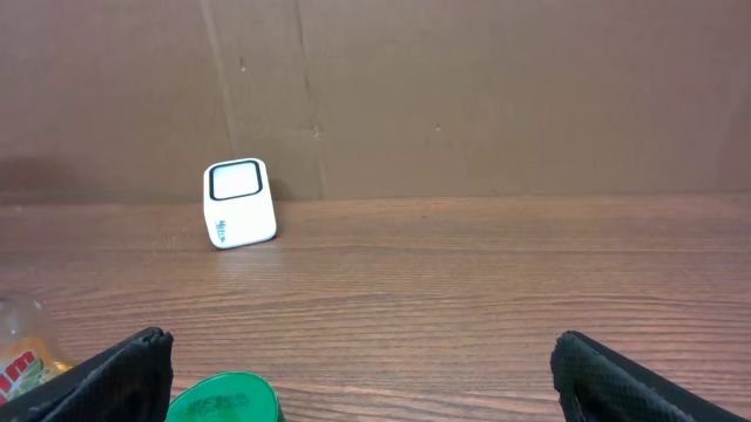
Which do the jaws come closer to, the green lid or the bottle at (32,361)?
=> the green lid
